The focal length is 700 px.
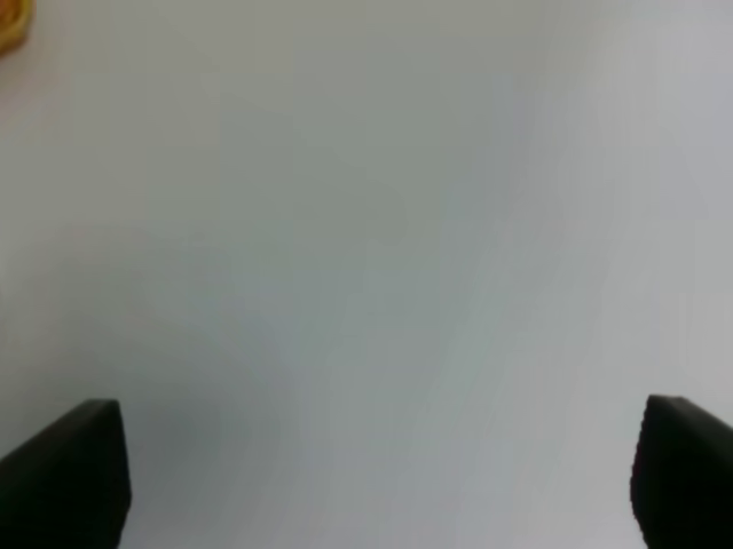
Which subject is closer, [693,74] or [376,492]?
[376,492]

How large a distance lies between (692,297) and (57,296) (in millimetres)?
382

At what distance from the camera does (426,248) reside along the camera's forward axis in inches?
17.15

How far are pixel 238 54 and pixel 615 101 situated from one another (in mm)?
258

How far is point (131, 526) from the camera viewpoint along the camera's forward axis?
1.234ft

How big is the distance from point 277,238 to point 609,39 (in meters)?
0.27

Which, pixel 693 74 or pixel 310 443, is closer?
pixel 310 443

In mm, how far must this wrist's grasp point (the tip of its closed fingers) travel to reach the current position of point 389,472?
278

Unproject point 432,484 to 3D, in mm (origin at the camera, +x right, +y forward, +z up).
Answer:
(35, 384, -115)

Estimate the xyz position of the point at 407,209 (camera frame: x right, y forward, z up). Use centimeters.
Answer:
(2.4, 44.5, 4.2)

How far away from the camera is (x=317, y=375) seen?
0.41 m

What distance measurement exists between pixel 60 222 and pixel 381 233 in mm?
201

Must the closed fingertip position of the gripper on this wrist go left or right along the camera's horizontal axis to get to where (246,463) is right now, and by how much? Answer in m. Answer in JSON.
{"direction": "left", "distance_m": 0.070}

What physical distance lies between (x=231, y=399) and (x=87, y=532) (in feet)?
0.98

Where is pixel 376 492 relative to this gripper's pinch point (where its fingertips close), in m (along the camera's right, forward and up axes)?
(0.002, 0.262, -0.089)

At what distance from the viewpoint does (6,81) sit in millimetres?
475

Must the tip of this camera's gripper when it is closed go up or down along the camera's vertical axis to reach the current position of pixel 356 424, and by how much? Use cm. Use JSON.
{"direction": "down", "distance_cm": 5.5}

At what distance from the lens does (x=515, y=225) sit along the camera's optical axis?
0.44 m

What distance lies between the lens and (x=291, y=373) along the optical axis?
40.7cm

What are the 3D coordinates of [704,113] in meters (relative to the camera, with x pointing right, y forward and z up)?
(0.224, 0.470, 0.108)

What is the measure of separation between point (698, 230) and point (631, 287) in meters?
0.06

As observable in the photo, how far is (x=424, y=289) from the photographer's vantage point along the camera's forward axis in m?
0.43

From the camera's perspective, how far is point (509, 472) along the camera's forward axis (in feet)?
1.27

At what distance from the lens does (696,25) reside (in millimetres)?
494
